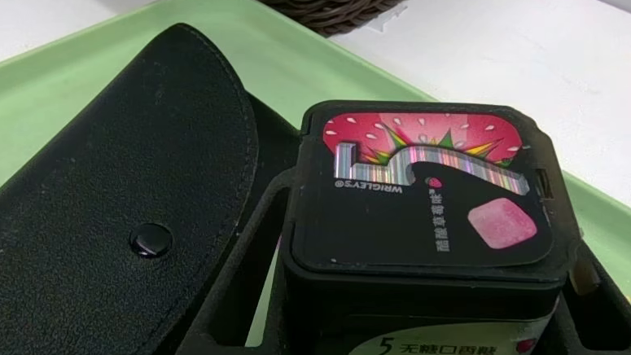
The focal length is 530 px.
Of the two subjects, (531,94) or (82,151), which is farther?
(531,94)

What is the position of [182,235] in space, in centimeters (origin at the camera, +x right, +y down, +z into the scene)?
(-3.3, 1.5, 13.6)

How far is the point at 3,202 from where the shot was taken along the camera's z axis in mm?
135

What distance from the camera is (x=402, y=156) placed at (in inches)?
3.33

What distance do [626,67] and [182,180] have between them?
0.22 metres

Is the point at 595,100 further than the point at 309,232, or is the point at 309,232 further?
the point at 595,100

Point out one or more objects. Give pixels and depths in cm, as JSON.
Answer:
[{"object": "small black carton", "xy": [427, 235], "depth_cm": 7.2}, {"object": "long black soft case", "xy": [72, 293], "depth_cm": 12.0}]

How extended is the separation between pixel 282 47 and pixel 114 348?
16.8cm

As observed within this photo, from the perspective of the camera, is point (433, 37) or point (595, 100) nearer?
point (595, 100)

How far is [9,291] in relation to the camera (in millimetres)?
117

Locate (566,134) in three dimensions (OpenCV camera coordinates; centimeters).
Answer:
(10.6, -1.8, 21.7)

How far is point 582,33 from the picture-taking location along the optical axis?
0.900 ft

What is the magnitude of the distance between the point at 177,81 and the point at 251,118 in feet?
0.08

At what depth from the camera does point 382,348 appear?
79 mm

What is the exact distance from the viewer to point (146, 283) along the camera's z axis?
12.5 centimetres

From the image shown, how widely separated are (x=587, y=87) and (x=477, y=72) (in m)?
0.05

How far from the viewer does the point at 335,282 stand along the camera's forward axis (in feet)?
0.23

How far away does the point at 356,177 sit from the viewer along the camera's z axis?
0.08m
